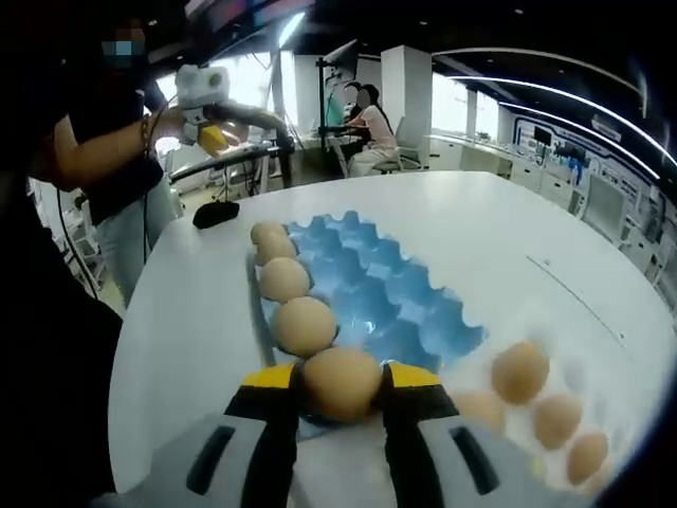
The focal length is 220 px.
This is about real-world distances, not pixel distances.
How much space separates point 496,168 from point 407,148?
2170 millimetres

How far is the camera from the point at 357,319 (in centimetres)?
16.3

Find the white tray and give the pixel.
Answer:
[563,365]

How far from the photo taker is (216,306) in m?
0.202

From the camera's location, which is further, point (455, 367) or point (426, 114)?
point (426, 114)

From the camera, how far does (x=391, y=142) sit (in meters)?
1.919

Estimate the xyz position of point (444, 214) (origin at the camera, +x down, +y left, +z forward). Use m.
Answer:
(-0.087, -0.192, 0.375)

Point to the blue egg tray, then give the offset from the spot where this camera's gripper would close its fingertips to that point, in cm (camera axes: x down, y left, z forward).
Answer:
(372, 288), offset (-3.3, -1.4, 5.1)

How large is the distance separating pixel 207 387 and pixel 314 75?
4782 mm

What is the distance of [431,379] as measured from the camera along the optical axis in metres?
0.081

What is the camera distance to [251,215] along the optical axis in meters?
0.391

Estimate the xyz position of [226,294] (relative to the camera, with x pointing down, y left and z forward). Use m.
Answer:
(0.036, 0.124, 0.217)

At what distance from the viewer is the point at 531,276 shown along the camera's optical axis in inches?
8.77

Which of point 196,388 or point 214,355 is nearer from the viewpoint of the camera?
point 196,388

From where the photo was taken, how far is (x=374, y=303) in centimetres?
17.1

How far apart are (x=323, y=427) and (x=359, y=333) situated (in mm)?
67

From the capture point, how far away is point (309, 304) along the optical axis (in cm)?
13.9

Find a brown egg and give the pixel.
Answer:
[341,379]

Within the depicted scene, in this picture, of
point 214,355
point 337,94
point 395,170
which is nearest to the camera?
point 214,355

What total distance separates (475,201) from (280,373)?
0.531 meters
